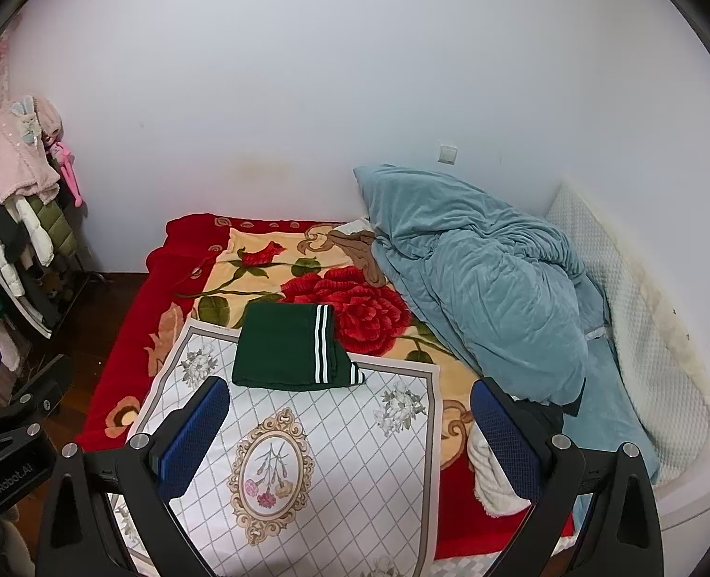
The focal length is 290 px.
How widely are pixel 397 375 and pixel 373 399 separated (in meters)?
0.121

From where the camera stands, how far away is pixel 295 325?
37.92 inches

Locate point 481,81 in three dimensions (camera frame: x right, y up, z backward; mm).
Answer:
(572, 930, -925)

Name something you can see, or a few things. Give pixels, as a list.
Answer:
- white fleece (493,475)

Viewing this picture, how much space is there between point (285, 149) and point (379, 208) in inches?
20.33

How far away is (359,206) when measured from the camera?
1399 millimetres

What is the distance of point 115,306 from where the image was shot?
4.449ft

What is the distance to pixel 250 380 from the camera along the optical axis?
0.815m

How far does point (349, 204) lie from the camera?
1385mm

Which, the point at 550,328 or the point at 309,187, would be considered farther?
the point at 309,187

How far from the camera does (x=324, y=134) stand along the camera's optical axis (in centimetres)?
111.5

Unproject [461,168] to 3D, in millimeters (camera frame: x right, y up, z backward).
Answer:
(536, 601, -1263)

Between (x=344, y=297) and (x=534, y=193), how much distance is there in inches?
49.89

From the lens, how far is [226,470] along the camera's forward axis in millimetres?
622

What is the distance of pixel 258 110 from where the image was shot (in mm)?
997

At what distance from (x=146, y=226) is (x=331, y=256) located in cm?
113.8

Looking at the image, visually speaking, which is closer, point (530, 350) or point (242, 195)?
point (530, 350)
